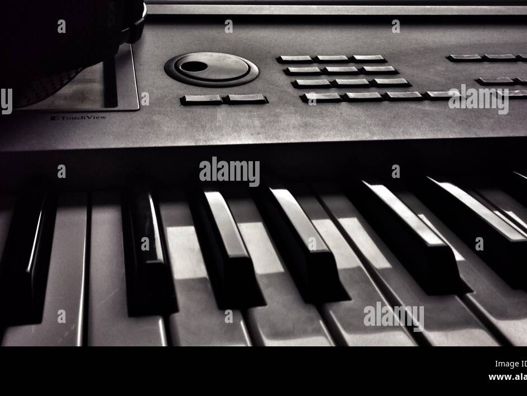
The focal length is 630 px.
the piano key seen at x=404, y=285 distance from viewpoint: 7.8 inches
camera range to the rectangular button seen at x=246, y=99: 10.4 inches
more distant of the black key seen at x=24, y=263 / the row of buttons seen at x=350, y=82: the row of buttons
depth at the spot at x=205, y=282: 7.7 inches
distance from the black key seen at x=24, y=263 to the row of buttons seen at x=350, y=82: 6.4 inches
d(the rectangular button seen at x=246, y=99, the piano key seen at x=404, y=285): 4.2 inches
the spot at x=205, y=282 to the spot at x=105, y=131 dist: 3.2 inches
